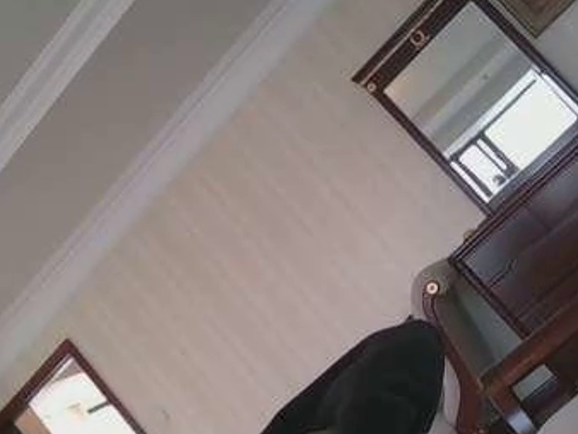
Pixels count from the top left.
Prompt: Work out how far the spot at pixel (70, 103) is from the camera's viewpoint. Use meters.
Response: 3.01

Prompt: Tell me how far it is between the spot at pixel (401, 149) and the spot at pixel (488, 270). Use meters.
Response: 0.87

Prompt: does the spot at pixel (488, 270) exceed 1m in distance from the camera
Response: yes

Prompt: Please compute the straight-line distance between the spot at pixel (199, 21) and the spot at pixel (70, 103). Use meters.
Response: 0.70

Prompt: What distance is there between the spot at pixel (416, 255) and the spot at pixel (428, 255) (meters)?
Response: 0.06

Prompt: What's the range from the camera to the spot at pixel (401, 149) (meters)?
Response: 3.43

